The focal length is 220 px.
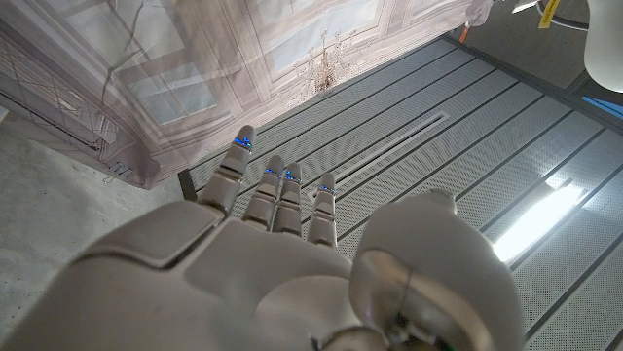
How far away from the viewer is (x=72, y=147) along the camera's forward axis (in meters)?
0.57

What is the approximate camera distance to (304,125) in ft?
5.64

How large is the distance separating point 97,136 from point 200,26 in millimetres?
392

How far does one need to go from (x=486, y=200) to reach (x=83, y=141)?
1.80 meters

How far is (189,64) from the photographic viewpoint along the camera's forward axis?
1.742 ft

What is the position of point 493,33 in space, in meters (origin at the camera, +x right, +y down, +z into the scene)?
(1.443, -1.121, 1.757)

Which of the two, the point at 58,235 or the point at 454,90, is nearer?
the point at 58,235

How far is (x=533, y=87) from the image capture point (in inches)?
66.73

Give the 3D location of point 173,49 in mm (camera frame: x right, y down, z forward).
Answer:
(-330, -289, 505)

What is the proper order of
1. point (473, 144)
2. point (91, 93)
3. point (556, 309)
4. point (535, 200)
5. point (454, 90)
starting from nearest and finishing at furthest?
1. point (91, 93)
2. point (556, 309)
3. point (535, 200)
4. point (473, 144)
5. point (454, 90)

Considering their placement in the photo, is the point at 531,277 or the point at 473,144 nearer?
the point at 531,277

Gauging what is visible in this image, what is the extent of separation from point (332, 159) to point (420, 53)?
1375 mm

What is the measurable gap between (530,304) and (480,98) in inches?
53.16

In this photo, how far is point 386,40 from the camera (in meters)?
0.77

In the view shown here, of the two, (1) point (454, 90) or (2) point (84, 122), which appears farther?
(1) point (454, 90)

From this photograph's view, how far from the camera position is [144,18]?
0.46m

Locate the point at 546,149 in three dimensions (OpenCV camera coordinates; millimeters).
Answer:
(1526, -205, 1429)

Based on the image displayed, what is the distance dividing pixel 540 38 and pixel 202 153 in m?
2.29

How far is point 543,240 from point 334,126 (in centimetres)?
137.7

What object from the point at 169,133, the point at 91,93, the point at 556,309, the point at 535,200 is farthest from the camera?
the point at 535,200

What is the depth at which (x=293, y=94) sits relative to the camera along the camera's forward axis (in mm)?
732

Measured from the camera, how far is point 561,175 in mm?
1337

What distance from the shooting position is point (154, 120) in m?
0.60
